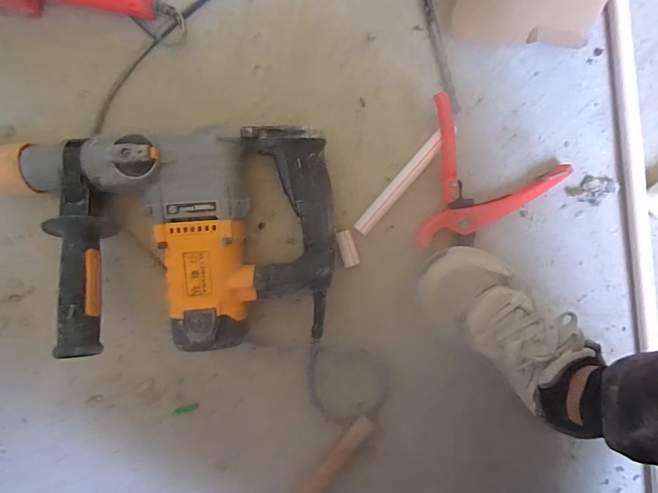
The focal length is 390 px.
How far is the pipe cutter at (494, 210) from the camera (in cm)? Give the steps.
Edge pixels: (417, 246), (572, 167)
True size parallel to the image plane ≈ 21.2 cm
Apparent size = √((572 − 417)² + (246 − 167)²) = 174 px
Depth = focal length × true size ÷ apparent size = 390 × 21.2 ÷ 174 = 47.5 cm
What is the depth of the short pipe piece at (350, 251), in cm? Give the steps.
Edge pixels: (342, 230), (352, 267)
True size parallel to the image plane ≈ 4.6 cm
Apparent size = √((352 − 342)² + (267 − 230)²) = 38 px
Depth = focal length × true size ÷ apparent size = 390 × 4.6 ÷ 38 = 47.2 cm
